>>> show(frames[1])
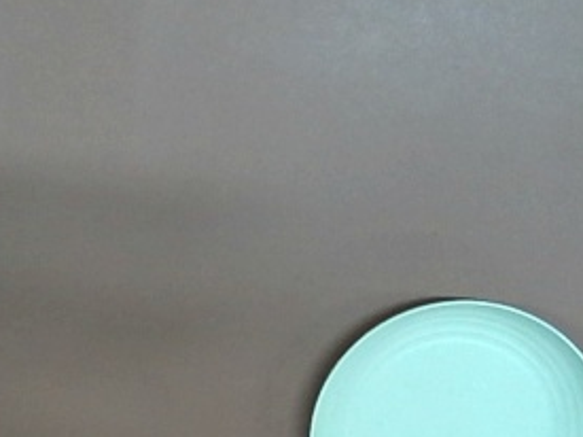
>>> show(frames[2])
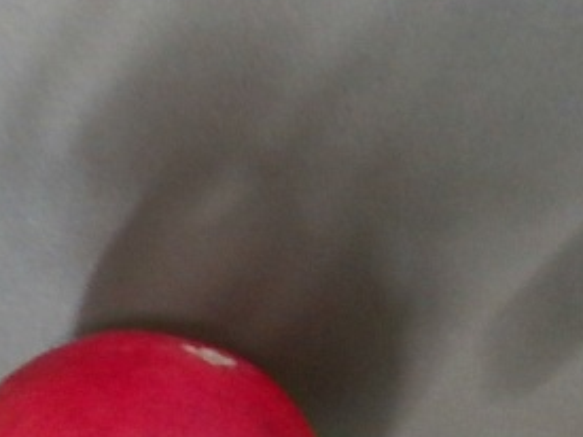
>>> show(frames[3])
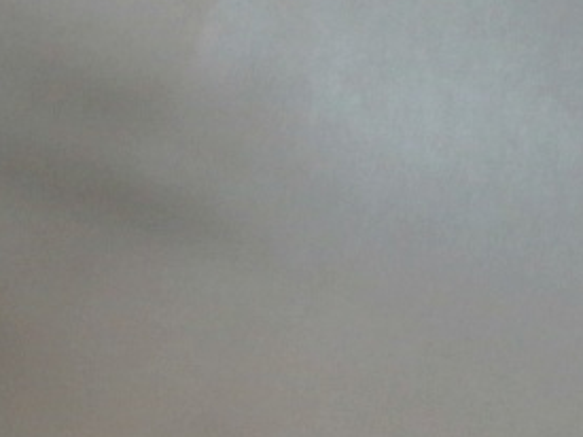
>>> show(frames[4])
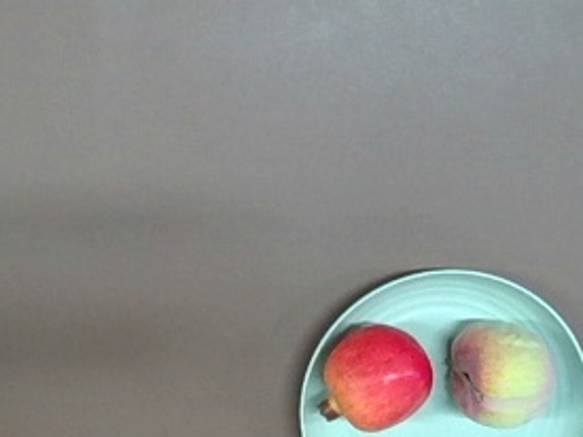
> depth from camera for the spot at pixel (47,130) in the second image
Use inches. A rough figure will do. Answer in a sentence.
Relative to the camera, the spot at pixel (47,130) in the second image sits at a depth of 6 inches.
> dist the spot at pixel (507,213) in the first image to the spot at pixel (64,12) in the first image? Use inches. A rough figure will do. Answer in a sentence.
The distance of the spot at pixel (507,213) in the first image from the spot at pixel (64,12) in the first image is about 14 inches.
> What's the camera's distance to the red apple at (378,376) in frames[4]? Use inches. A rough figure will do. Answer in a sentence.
The distance from the camera to the red apple at (378,376) in frames[4] is 22 inches.
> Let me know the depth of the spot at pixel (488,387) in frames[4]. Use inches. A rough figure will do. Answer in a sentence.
The distance from the camera to the spot at pixel (488,387) in frames[4] is 23 inches.
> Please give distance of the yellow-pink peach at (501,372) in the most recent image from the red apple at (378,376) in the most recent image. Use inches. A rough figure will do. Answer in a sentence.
Measured in 3D, the distance from the yellow-pink peach at (501,372) in the most recent image to the red apple at (378,376) in the most recent image is 3 inches.
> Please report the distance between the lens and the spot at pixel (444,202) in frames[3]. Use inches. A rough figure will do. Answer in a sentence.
The range from the camera to the spot at pixel (444,202) in frames[3] is 21 inches.
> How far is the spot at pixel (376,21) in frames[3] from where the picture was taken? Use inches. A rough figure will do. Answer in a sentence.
From the lens, the spot at pixel (376,21) in frames[3] is about 20 inches away.
